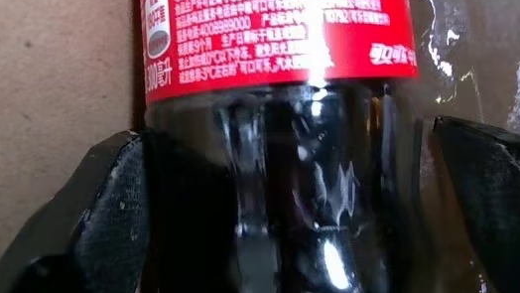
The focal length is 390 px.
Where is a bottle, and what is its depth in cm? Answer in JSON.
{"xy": [279, 47], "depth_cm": 7.3}
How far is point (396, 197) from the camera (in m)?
0.08
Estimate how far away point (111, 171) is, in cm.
7.2
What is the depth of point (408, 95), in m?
0.08
